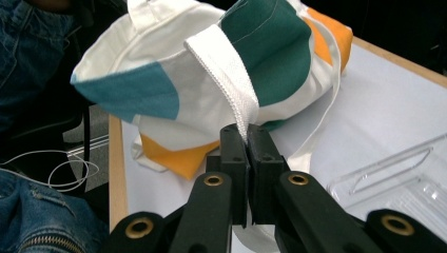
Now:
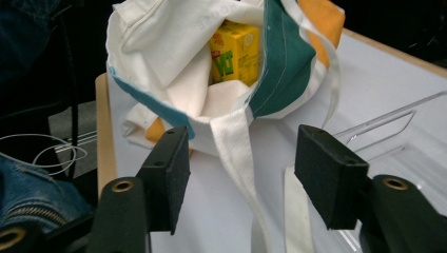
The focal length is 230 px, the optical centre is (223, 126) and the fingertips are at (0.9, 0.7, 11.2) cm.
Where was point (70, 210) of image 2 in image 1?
[82, 234]
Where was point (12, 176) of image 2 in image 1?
[28, 203]
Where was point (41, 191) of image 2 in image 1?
[55, 218]
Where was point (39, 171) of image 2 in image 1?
[53, 196]
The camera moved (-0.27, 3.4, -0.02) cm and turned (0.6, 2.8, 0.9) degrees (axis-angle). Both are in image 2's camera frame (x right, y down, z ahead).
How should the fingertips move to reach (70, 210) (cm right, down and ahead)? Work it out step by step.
Same point in image 1: (82, 234)
Lens distortion: small
With the camera's turn undone = (82, 234) rotated by (-0.6, -2.8, -0.9) degrees = (67, 243)
Shift in y = 243 - 210 = 33 px
Pixels from centre = 243 - 126 = 117 px
Depth = (focal length * move down - pixels from centre * move ahead) / shift = (230 * 3.4 - 117 * (-0.02)) / 33 = (782 - (-2.34)) / 33 = 784.34 / 33 = 23.8 cm
Right of the camera ~ -16.0 cm
Down from the camera ~ 8.8 cm
From the fingertips = (right, down, depth) - fingertips = (-16.0, 8.8, 23.8) - (0.9, 0.7, 11.2) = (-16.9, 8.1, 12.6) cm
Would the fingertips close on that exact spot? no
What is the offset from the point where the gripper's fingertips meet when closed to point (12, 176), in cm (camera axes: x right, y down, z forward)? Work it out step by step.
Same point in image 1: (28, 203)
Lens distortion: small
With the camera's turn undone = (28, 203) rotated by (-0.6, -2.8, -0.9) degrees = (8, 212)
Shift in y = 212 - 176 = 36 px
Pixels from centre = 212 - 126 = 86 px
Depth = (focal length * move down - pixels from centre * move ahead) / shift = (230 * 3.4 - 86 * (-0.02)) / 36 = (782 - (-1.72)) / 36 = 783.72 / 36 = 21.8 cm
Right of the camera ~ -20.2 cm
Down from the camera ~ 4.8 cm
From the fingertips = (right, down, depth) - fingertips = (-20.2, 4.8, 21.8) - (0.9, 0.7, 11.2) = (-21.1, 4.1, 10.6) cm
Would the fingertips close on that exact spot? no
